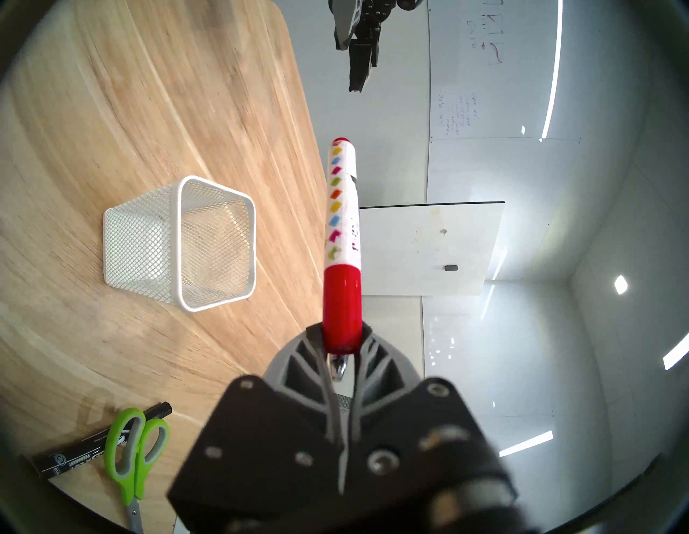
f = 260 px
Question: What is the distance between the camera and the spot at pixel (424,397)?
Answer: The camera sees the spot at pixel (424,397) at a depth of 71 mm.

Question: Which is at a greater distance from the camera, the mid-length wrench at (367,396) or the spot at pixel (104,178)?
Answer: This photo doesn't show any mid-length wrench.

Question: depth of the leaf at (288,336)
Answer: No leaf in view, so I can't say.

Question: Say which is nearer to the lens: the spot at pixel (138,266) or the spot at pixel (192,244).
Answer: Of the spot at pixel (138,266) and the spot at pixel (192,244), the shallower in depth is the spot at pixel (138,266).

